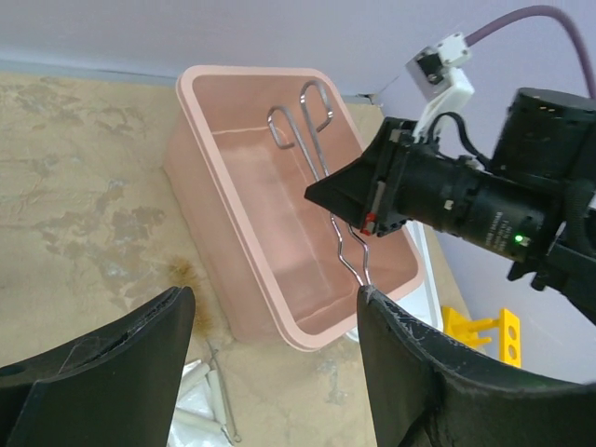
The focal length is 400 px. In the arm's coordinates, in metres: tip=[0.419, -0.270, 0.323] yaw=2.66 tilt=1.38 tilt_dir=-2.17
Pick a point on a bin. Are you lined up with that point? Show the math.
Bin: at (210, 185)
Going straight down, the gripper lands at: (111, 389)
Error right in the image ≈ 0.030 m
Error up in the image ≈ 0.168 m
Image right, in the arm's axes = (cos(yaw), sin(yaw)) = (cos(2.66), sin(2.66)) = (-0.886, 0.463)
Image up, in the arm's axes = (-sin(yaw), cos(yaw)) = (-0.463, -0.886)
Move = error right × image right + error up × image up = 0.030 × (-0.886, 0.463) + 0.168 × (-0.463, -0.886) = (-0.104, -0.135) m
Target = tip + move = (0.419, -0.270) + (-0.104, -0.135) = (0.315, -0.405) m
Distance to move = √((-0.104)² + (-0.135)²) = 0.170 m
Lined up (within 0.02 m)? 0.170 ≥ 0.02, so no
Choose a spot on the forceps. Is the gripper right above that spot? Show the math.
Forceps: at (314, 140)
Going straight down, the gripper lands at: (111, 389)
Error right in the image ≈ 0.168 m
Error up in the image ≈ 0.309 m
Image right, in the arm's axes = (cos(yaw), sin(yaw)) = (cos(2.66), sin(2.66)) = (-0.886, 0.463)
Image up, in the arm's axes = (-sin(yaw), cos(yaw)) = (-0.463, -0.886)
Move = error right × image right + error up × image up = 0.168 × (-0.886, 0.463) + 0.309 × (-0.463, -0.886) = (-0.292, -0.196) m
Target = tip + move = (0.419, -0.270) + (-0.292, -0.196) = (0.127, -0.466) m
Distance to move = √((-0.292)² + (-0.196)²) = 0.352 m
Lined up (within 0.02 m)? 0.352 ≥ 0.02, so no
